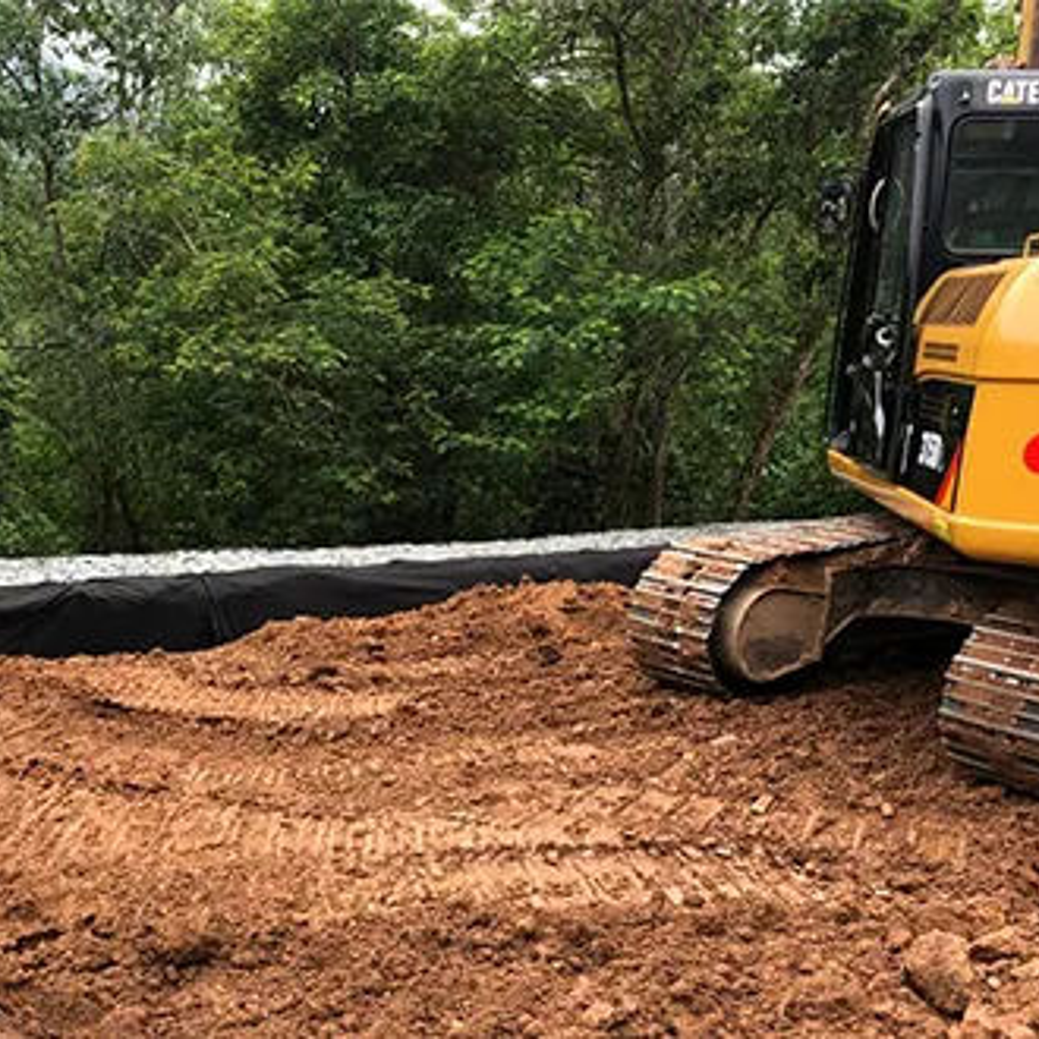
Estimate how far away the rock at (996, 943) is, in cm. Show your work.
Edges: (971, 954), (1027, 942)
Physical span ≈ 14.4 cm
Apparent span = sqrt((1027 - 971)^2 + (954 - 942)^2) = 57 px
Focal length ≈ 1280 px
Depth = focal length * physical span / apparent span = 1280 * 14.4 / 57 = 323.4 cm
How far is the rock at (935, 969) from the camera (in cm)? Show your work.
Edges: (942, 930), (942, 1014)
Physical span ≈ 19.9 cm
Apparent span = 1014 - 930 = 84 px
Depth = focal length * physical span / apparent span = 1280 * 19.9 / 84 = 303.2 cm
